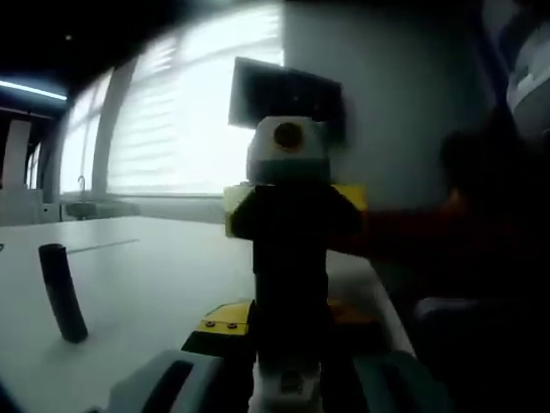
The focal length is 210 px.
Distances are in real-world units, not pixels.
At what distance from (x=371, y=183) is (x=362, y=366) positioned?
1.183 metres

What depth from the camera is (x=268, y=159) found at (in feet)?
0.627

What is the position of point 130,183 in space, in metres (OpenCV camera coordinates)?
(-1.345, -0.226, 1.657)

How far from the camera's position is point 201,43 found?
147.0cm

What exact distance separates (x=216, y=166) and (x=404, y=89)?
4.383 ft

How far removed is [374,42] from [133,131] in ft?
7.198

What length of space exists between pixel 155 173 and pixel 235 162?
75.8 cm

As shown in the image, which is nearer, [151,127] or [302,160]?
[302,160]

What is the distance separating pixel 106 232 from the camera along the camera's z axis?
0.548 metres

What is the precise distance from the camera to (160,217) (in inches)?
59.86

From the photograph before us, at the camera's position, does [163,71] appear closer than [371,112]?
No

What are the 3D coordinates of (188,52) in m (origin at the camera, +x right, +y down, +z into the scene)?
(-0.824, -1.465, 1.507)

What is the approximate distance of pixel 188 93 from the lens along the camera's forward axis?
1.476m

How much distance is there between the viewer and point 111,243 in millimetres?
430

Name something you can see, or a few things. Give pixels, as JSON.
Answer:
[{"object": "cosmetic bottle", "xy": [64, 295]}]

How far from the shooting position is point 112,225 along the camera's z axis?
2.280 ft

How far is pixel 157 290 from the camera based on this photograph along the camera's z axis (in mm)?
234

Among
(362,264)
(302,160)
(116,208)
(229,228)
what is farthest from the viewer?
(116,208)
